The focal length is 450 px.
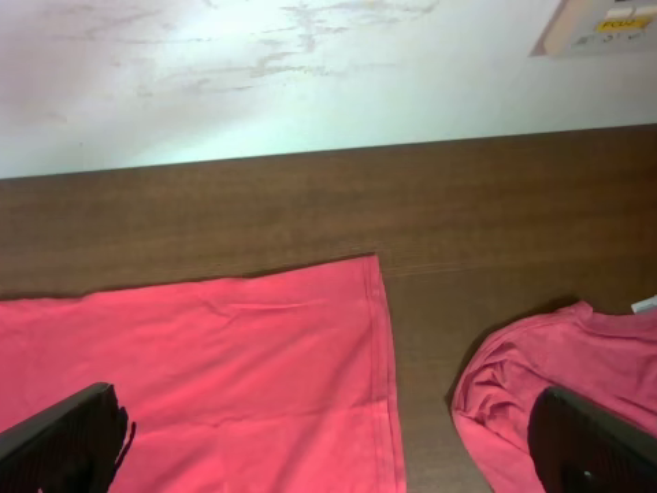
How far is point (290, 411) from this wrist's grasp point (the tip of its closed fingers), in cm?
32.9

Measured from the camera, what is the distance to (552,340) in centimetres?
41.8

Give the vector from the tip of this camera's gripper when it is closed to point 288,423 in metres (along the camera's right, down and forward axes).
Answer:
(-0.035, 0.125, 0.303)

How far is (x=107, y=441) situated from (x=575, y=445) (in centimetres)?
9.0

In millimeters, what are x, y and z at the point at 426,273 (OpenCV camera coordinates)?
(97, 27, 444)

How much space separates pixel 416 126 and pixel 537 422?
40.5cm

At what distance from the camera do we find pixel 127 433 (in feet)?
1.29

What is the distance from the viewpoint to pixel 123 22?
299mm

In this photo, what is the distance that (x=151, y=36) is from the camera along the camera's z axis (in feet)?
1.03

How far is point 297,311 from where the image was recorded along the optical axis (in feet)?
1.41

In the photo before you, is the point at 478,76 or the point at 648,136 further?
the point at 648,136

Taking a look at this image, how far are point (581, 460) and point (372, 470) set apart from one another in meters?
0.35

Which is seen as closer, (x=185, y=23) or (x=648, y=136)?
(x=185, y=23)

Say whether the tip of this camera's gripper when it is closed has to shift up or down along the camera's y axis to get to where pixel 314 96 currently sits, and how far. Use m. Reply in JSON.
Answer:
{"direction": "up", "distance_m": 0.169}

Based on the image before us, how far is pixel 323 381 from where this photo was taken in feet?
1.34

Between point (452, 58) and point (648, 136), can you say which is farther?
point (648, 136)

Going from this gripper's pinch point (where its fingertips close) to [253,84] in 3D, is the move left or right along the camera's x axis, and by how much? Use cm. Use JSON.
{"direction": "left", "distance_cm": 6.2}

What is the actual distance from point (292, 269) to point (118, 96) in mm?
217

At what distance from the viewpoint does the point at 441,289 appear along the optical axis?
43.8 centimetres

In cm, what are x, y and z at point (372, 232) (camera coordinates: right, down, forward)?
(4.6, -1.5, 45.7)

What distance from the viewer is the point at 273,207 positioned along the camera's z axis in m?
0.47

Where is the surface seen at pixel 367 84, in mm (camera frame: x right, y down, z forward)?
(34, -143, 390)

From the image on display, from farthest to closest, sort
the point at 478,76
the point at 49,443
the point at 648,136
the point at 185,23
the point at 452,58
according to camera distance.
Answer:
the point at 648,136, the point at 478,76, the point at 452,58, the point at 185,23, the point at 49,443

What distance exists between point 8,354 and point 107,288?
0.10 metres

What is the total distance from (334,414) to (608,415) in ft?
1.14

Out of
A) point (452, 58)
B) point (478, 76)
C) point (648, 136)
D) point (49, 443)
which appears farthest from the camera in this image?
point (648, 136)

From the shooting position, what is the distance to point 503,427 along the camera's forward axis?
38.9cm
